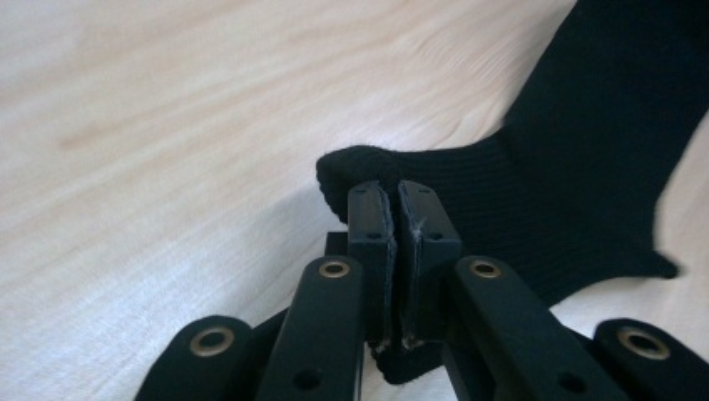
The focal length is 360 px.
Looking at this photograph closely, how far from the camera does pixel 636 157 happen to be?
7.03 inches

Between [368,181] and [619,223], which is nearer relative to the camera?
[368,181]

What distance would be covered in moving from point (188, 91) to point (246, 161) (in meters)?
0.051

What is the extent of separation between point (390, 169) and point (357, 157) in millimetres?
10

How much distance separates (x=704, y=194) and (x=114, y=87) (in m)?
0.287

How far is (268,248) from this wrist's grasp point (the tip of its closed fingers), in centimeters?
5.0

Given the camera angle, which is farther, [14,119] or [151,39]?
[151,39]

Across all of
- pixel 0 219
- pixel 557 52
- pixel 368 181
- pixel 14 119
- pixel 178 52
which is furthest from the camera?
pixel 557 52

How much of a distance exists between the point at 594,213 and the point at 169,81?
20.5cm

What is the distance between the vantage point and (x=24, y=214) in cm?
13.4

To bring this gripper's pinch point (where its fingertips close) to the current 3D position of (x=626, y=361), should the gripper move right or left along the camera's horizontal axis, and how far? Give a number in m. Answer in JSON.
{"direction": "right", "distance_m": 0.031}

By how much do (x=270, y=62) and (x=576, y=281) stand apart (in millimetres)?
169

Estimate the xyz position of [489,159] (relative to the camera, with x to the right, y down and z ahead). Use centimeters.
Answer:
(6.2, -1.9, 16.7)

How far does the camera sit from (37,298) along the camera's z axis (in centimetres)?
12.0

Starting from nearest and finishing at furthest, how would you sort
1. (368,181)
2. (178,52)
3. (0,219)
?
1. (368,181)
2. (0,219)
3. (178,52)

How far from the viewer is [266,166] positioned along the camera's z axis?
156 mm

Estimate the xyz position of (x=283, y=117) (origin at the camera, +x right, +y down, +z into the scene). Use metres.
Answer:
(-0.033, -0.039, 0.170)

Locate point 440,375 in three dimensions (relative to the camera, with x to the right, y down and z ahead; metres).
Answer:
(0.025, 0.051, 0.105)

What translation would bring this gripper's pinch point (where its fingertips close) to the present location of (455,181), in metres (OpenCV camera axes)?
(0.032, -0.016, 0.036)

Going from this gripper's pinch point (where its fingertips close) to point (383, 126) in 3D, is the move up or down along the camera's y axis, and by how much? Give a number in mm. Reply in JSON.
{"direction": "up", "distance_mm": 43}

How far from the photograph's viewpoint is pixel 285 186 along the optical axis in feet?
0.498

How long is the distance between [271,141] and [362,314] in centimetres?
11.8

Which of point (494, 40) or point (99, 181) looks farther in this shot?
point (494, 40)

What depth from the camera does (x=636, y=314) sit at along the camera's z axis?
0.141 metres

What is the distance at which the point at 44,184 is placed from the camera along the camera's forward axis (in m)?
0.140

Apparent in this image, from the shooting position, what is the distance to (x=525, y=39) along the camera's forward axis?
22.2 cm

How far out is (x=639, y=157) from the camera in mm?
179
